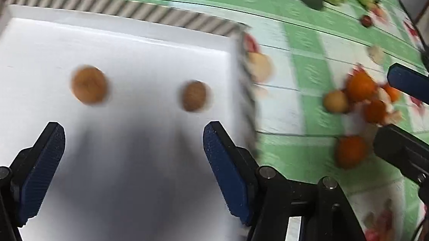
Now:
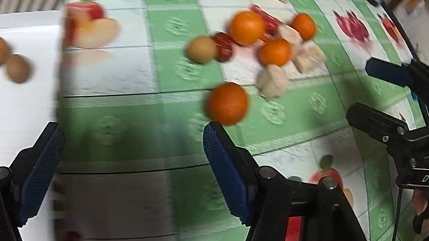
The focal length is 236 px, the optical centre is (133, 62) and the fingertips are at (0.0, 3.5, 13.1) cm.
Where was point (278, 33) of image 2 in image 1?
[377, 94]
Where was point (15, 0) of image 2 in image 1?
[188, 15]
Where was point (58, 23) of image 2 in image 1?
[232, 52]
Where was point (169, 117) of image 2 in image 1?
[312, 159]
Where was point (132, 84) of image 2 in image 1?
[286, 125]
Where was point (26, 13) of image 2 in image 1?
[194, 31]
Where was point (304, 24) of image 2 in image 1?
[392, 89]
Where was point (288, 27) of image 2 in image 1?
[383, 90]
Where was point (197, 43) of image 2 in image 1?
[334, 96]
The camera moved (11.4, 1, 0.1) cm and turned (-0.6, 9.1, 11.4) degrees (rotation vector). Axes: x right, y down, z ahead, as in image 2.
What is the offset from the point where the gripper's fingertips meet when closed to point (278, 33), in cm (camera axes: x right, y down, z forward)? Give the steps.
Match in image 1: (377, 94)
Lens distortion: too large to triangulate
Depth by eye ≈ 19.7 cm
Right of the camera ≈ 14.0 cm
Down from the camera ≈ -2.9 cm
From the fingertips = (right, down, depth) − fingertips = (14.0, -2.9, 19.7) − (0.0, 3.5, 13.1) = (14.0, -6.4, 6.6) cm
Between the fingers? no
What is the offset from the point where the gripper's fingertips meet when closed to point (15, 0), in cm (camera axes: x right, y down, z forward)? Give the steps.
Match in image 1: (188, 15)
Lens distortion: too large to triangulate
Depth by eye ≈ 19.1 cm
Right of the camera ≈ -10.8 cm
Down from the camera ≈ -5.7 cm
From the fingertips = (right, down, depth) − fingertips = (-10.8, -5.7, 19.1) − (0.0, 3.5, 13.1) = (-10.8, -9.2, 6.0) cm
Between the fingers? no
